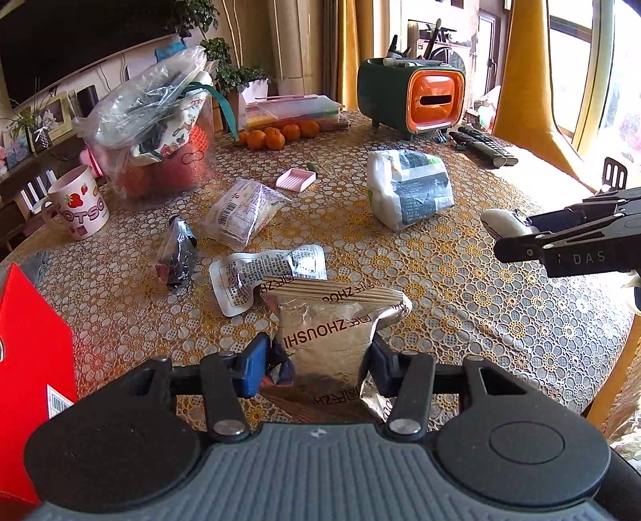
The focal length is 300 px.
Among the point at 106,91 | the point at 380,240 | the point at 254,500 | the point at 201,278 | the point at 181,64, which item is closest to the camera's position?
the point at 254,500

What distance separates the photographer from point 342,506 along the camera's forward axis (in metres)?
0.039

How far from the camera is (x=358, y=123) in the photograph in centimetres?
59.3

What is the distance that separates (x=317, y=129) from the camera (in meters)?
0.531

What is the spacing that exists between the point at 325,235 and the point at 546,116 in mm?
754

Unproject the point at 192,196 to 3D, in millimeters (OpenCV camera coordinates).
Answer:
(-184, -104, 411)

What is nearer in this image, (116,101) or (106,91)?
(116,101)

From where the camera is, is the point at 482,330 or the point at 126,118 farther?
the point at 126,118

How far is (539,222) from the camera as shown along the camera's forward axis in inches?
8.63

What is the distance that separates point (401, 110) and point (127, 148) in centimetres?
45.0

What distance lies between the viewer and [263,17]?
131.3 cm

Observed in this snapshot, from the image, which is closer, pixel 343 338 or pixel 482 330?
pixel 343 338

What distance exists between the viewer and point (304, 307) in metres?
0.150

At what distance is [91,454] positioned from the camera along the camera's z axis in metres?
0.040

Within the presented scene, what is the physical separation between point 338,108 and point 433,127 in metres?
0.193

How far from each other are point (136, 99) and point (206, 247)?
0.831ft

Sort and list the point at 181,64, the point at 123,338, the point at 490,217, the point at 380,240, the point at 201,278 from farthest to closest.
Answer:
the point at 181,64 > the point at 380,240 > the point at 201,278 > the point at 123,338 > the point at 490,217

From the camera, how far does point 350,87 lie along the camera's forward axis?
4.884 ft

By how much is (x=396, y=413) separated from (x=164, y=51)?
2.060 m

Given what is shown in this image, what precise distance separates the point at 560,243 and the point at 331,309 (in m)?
0.138

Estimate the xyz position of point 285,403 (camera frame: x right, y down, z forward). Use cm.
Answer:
(-1.5, 6.6, 13.5)

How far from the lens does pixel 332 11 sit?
1173 millimetres

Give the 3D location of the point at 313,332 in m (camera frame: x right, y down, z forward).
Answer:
(-0.002, 0.030, 0.138)
